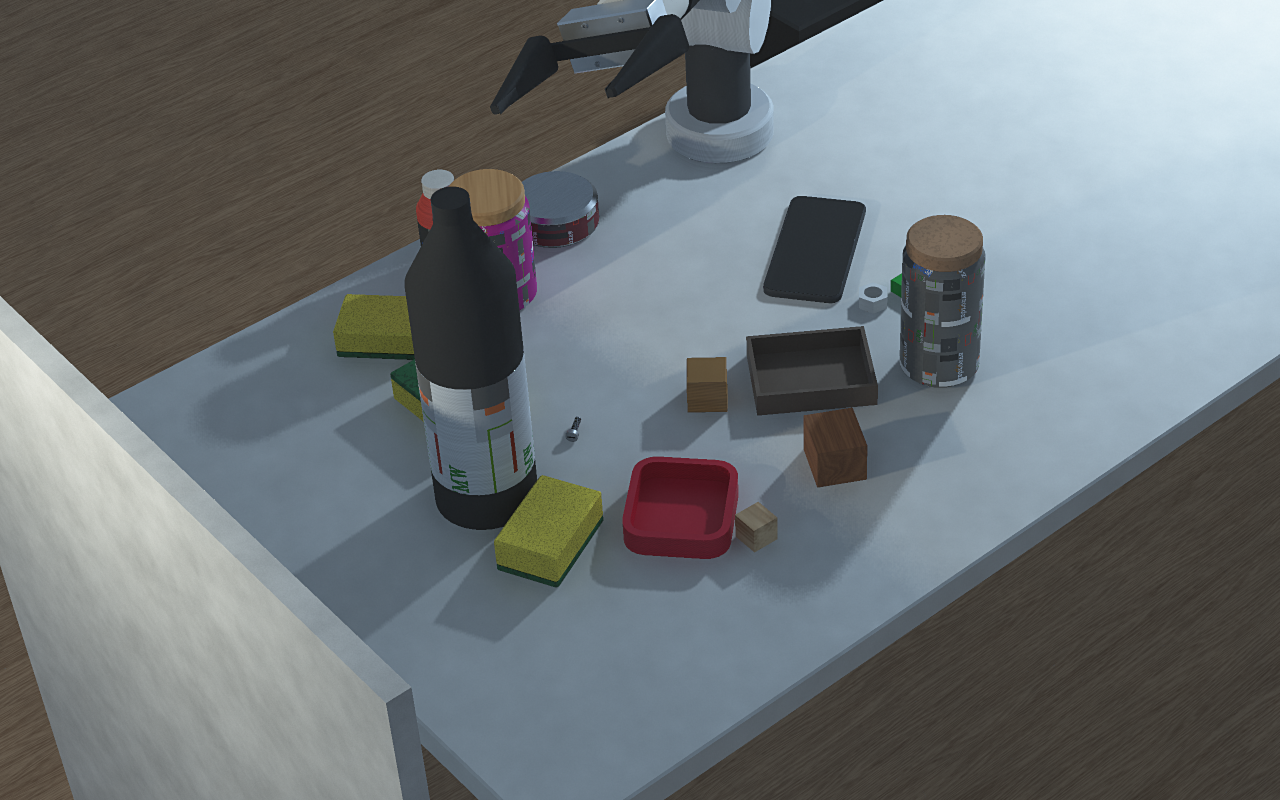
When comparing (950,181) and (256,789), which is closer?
(256,789)

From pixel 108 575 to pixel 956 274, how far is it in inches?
29.26

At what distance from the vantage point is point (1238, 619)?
2.982m

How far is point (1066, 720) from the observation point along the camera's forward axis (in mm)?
2872

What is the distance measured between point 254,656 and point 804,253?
2.539 feet

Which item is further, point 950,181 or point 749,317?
point 950,181

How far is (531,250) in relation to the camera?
2.200 m

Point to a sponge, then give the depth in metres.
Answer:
(374,328), 2.168 metres

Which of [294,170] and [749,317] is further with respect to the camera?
[294,170]

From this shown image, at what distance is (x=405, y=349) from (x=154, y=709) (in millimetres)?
402

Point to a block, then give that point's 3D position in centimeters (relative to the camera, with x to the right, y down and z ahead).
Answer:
(835,447), at (16.3, 4.0, 200.5)

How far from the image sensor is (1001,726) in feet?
9.416

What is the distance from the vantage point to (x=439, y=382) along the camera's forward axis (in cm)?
190.8

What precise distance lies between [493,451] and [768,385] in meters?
0.295

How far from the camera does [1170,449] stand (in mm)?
2076

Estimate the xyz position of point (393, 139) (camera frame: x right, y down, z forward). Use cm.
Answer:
(-39.7, -42.0, 386.6)

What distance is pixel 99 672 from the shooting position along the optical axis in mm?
2079

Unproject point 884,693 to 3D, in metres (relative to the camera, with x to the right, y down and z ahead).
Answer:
(0.298, 0.357, 2.919)

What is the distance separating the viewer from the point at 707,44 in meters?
2.319
